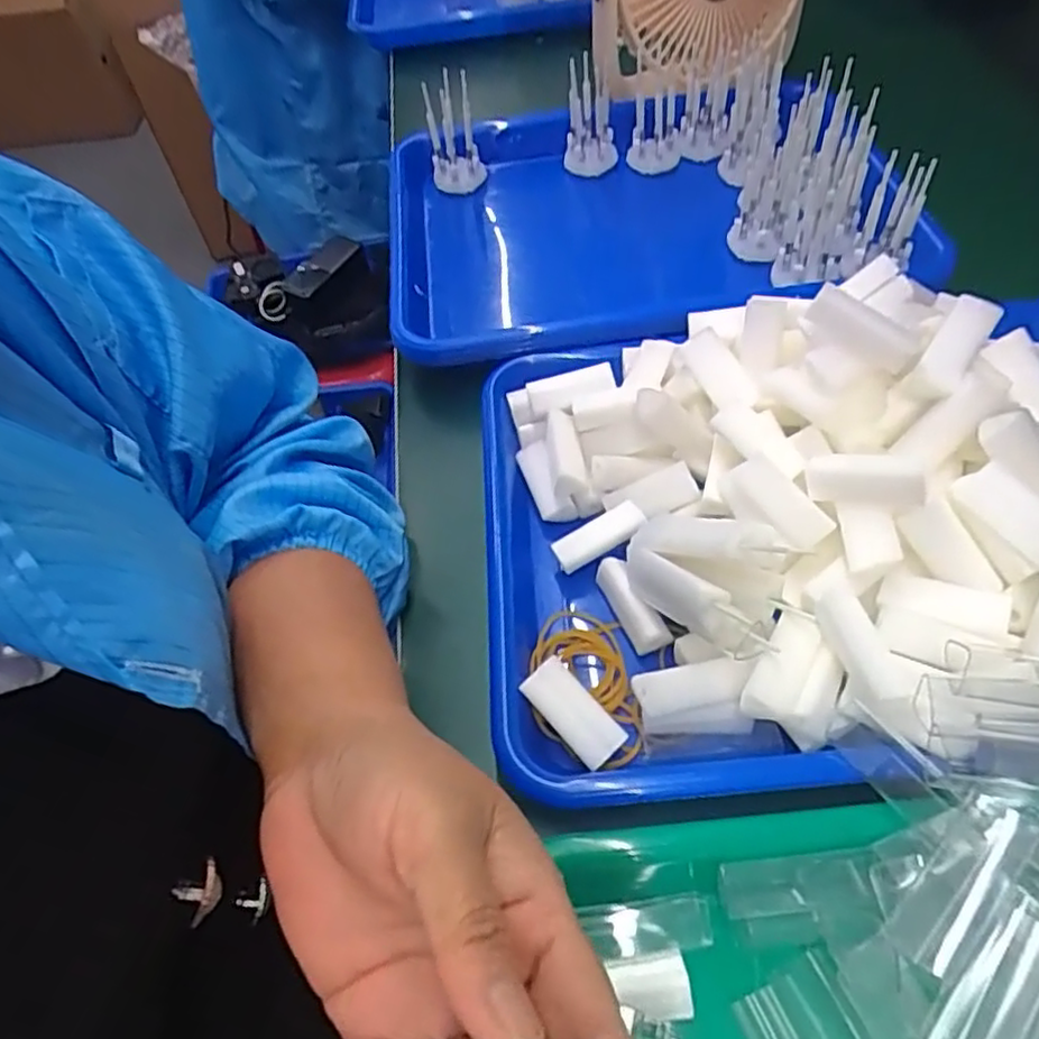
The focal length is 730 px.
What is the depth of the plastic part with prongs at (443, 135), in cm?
52.5
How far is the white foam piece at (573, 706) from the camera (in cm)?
29.9
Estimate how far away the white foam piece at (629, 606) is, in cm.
33.5
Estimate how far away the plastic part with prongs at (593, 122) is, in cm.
52.8
